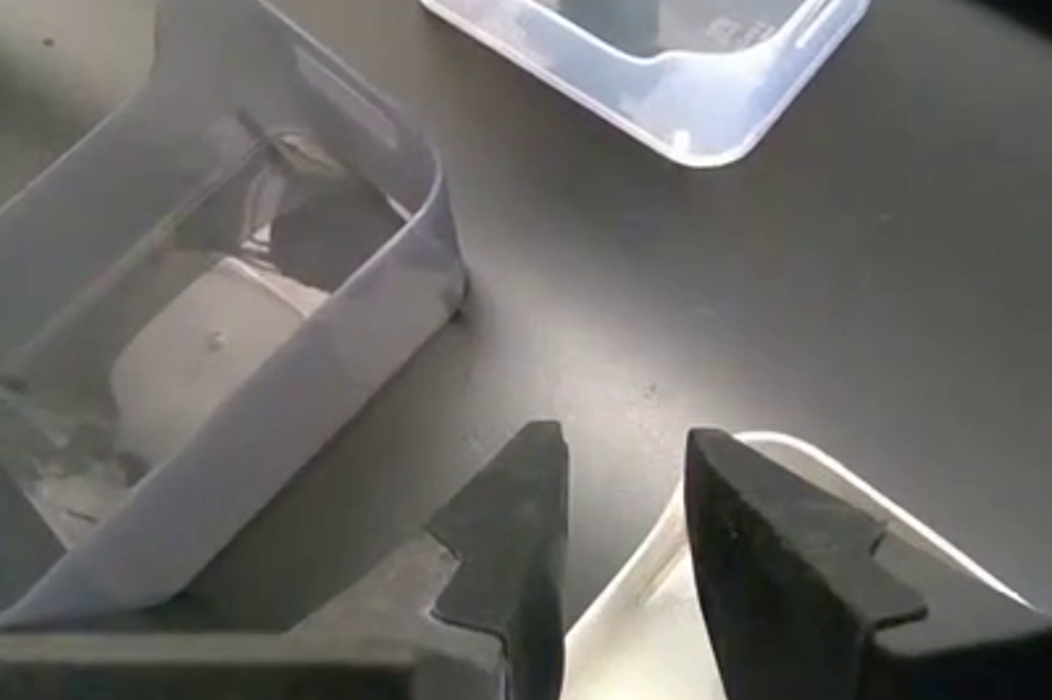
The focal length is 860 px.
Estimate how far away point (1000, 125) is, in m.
0.341
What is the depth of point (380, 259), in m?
0.254
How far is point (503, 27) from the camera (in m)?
0.361
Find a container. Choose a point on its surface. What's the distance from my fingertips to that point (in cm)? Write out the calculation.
Where the fingertips would meet: pixel (627, 465), depth ≈ 10.9 cm
Container: pixel (103, 375), depth ≈ 34.2 cm
Ahead = object depth - fingertip depth = 34.2 - 10.9 = 23.3 cm
Right of the fingertips ≈ -18.7 cm
Down from the fingertips ≈ 0.4 cm
Distance = √(ahead² + right² + down²) = √(23.3² + (-18.7)² + 0.4²) = 29.9 cm
